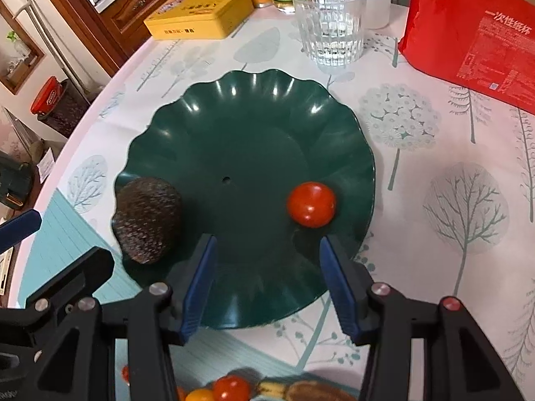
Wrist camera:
In reality, the cherry tomato at pixel (312, 202) is 4 cm wide.
The distance between the lens and the rough dark fruit at pixel (146, 222) is 17 cm.
Judging by eye, the cherry tomato at pixel (312, 202) is 17 cm from the camera.
